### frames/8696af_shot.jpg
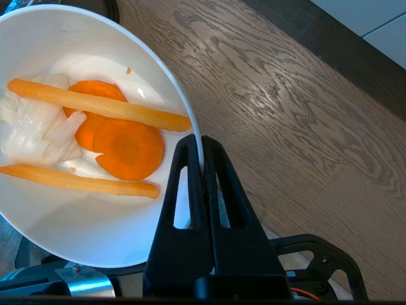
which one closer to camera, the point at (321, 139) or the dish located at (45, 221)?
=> the dish located at (45, 221)
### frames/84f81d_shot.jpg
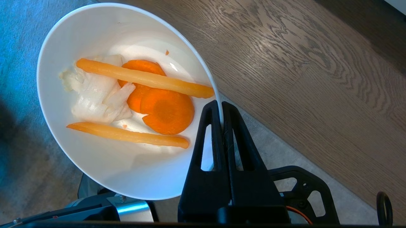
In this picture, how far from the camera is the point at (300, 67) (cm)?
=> about 70.8 cm
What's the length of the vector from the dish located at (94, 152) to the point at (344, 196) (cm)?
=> about 90.9 cm
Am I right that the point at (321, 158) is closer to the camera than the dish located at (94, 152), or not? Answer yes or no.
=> no
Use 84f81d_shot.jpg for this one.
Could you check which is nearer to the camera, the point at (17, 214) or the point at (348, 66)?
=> the point at (348, 66)
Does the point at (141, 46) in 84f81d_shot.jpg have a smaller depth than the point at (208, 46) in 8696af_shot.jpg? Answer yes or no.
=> yes
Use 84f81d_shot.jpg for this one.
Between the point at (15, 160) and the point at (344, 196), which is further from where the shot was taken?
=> the point at (15, 160)
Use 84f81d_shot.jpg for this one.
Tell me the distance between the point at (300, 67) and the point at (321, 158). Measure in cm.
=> about 34.5 cm
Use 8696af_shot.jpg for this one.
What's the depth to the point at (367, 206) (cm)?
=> about 75.9 cm
